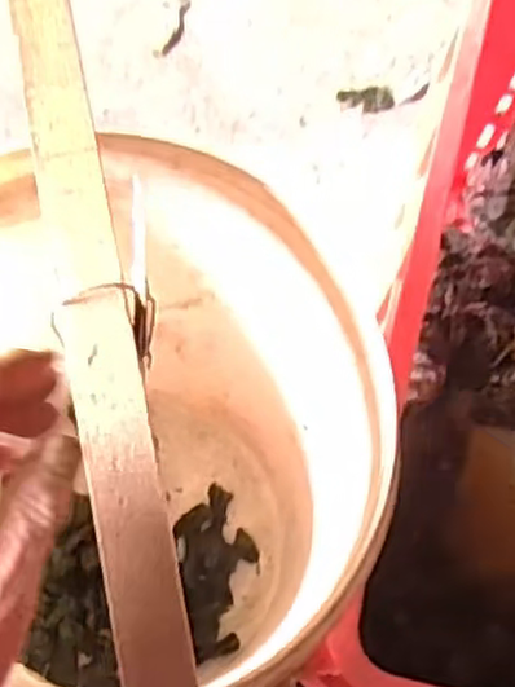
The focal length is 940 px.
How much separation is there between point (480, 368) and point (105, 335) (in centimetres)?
38.1

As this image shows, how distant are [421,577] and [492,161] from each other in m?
0.36

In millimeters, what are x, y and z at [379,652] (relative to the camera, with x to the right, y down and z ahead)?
(83, 208, 620)

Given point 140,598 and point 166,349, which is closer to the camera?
point 140,598

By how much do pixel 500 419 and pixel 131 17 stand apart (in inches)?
21.65

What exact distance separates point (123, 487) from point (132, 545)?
0.080 feet

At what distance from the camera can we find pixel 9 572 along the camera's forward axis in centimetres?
27.1

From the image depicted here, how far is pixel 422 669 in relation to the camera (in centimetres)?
61.7

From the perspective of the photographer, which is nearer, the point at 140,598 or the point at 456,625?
the point at 140,598

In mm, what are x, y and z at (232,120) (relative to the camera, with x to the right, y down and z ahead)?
(-27, -208, 955)

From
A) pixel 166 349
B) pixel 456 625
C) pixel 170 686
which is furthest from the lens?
pixel 166 349

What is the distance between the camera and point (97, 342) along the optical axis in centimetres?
40.0

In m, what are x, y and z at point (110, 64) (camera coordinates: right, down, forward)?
(-0.142, -0.261, 0.943)

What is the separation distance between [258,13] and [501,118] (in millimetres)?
294

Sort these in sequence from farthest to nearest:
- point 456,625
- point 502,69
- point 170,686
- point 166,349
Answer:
point 502,69 > point 166,349 > point 456,625 > point 170,686

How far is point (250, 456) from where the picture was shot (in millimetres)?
813

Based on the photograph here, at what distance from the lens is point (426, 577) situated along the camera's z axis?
24.75 inches

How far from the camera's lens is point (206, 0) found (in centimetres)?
99.3

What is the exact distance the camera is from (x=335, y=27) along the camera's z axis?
99.9 cm

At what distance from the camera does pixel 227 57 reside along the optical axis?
0.97 m

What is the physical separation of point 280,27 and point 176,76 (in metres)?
0.12

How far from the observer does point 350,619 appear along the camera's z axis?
1.631 ft

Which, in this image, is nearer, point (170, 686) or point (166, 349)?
point (170, 686)
